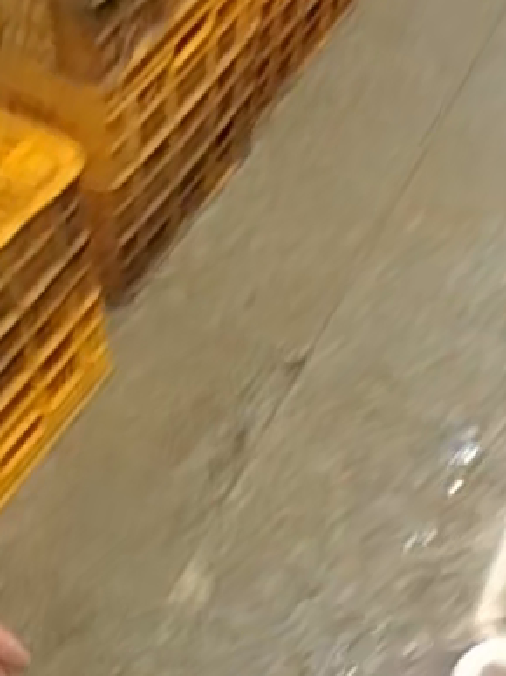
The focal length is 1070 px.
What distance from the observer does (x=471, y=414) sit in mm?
1628

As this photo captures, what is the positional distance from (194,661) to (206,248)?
703mm

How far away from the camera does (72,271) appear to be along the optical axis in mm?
1432

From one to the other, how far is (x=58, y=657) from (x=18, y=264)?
506 millimetres

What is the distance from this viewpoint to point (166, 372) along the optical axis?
5.389ft

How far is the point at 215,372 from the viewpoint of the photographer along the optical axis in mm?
1733

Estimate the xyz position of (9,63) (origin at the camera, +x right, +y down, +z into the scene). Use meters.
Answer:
(-0.314, -0.346, 1.451)

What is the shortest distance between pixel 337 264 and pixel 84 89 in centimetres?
56.2

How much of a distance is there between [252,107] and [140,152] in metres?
0.35

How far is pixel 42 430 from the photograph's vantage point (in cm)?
159.9

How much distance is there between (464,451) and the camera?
1591mm

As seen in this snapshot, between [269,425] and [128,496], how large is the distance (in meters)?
0.25

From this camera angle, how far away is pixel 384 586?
1.42 m

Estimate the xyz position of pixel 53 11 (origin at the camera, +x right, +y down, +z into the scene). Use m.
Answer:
(-0.244, -0.391, 1.383)

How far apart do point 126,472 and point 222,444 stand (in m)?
0.15

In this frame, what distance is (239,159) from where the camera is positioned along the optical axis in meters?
1.86

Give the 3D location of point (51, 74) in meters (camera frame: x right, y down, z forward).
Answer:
(-0.256, -0.329, 1.431)

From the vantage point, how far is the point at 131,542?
1.48 m
